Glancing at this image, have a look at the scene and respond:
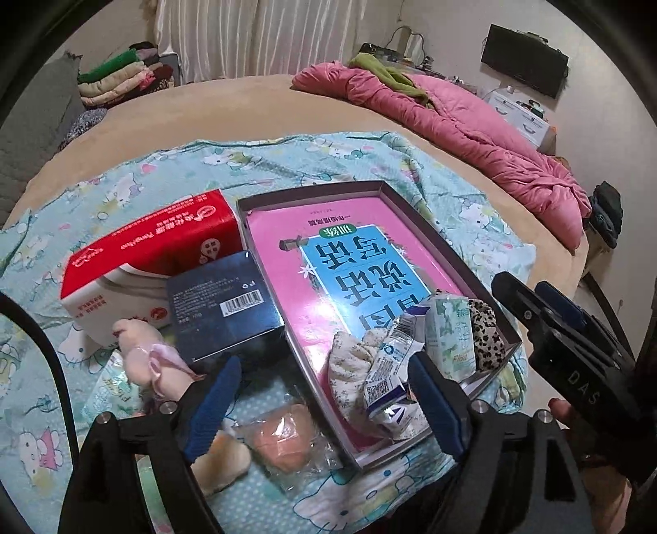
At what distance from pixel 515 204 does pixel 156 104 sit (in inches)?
54.90

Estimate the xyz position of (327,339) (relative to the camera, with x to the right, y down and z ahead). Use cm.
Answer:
(0.2, 4.7, 22.0)

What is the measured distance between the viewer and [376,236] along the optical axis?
31.5cm

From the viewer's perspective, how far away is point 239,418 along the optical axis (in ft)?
0.574

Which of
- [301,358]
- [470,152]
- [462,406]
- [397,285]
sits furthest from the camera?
[470,152]

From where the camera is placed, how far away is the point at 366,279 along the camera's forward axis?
26.8 centimetres

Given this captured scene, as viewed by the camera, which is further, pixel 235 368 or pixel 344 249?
pixel 344 249

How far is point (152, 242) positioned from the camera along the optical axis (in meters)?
0.160

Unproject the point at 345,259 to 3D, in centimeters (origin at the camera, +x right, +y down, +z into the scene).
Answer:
(2.2, -3.1, 28.1)

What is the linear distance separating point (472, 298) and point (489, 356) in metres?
0.089

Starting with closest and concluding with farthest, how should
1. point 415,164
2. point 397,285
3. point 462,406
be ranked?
point 462,406 < point 397,285 < point 415,164

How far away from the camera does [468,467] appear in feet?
0.152

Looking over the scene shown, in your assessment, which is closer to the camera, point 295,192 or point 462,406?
point 462,406

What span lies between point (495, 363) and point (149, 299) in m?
0.315

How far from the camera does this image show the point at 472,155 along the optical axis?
22.45 inches

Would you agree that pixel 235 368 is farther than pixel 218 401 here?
Yes

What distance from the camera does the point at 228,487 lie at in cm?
13.2

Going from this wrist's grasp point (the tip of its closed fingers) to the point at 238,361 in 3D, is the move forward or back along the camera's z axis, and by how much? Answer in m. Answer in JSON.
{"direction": "back", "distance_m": 0.018}

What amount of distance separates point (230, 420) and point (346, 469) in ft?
0.327

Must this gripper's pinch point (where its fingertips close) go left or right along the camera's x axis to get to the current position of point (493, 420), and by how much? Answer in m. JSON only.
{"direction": "right", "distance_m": 0.056}

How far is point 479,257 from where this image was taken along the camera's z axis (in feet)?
1.056

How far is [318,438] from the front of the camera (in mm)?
152

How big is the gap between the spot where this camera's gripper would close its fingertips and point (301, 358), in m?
0.055

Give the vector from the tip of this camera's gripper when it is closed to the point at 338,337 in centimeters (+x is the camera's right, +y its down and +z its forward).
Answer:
(1.0, 0.3, 5.5)

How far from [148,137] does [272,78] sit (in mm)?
1049

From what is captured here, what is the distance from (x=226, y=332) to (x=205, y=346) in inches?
0.65

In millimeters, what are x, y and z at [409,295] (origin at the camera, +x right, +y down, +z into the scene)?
(91, 8, 265)
